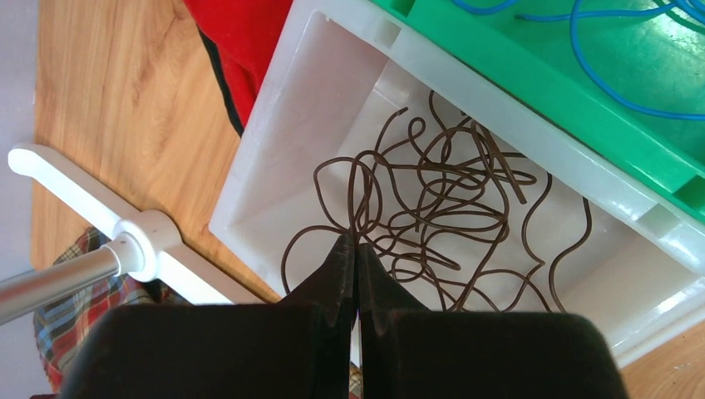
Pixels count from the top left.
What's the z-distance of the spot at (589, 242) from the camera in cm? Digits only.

16.8

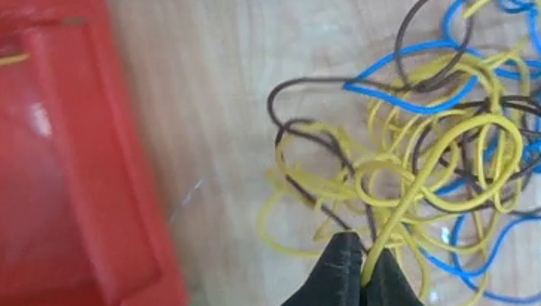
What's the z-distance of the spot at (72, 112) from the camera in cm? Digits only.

21.2

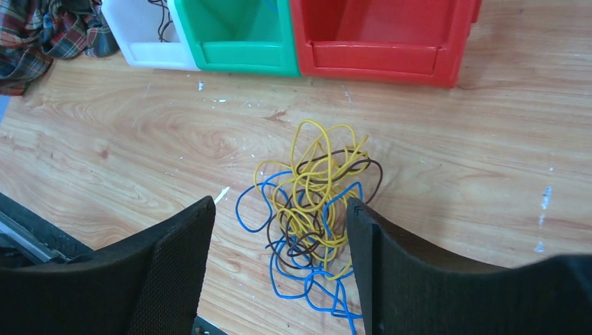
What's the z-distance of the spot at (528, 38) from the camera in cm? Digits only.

21.3

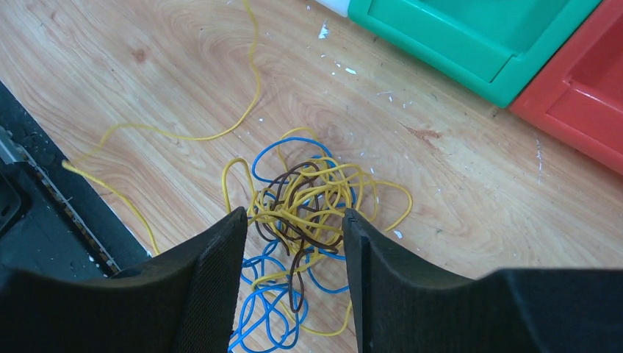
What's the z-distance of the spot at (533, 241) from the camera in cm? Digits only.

19.2

